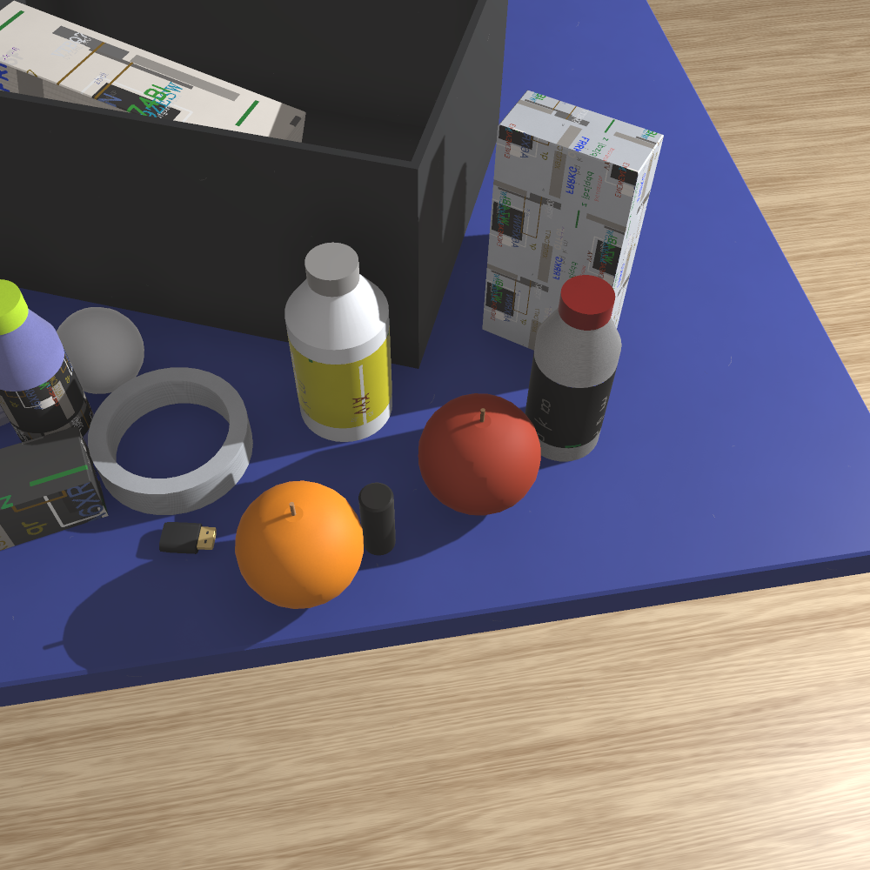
How far are the bottle @ (340, 346) and the ball @ (102, 348) from each other in mm? Answer: 164 mm
Give me the depth of the plug @ (186, 538). In mm, please. Answer: 576 mm
Distance of the ball @ (102, 348) from the lens in mm? Answer: 608 mm
is the camera less than 350 mm away from the bottle @ (340, 346) Answer: No
Tell me the distance from the viewpoint to the point at (511, 573). In mm, please. Answer: 574 mm
What's the camera's distance to the point at (13, 353) in mm? Answer: 538 mm
depth of the point at (341, 309)
In mm, please. Answer: 547 mm
Verify: the point at (89, 265) has smaller depth from the camera than the point at (381, 500). Answer: No
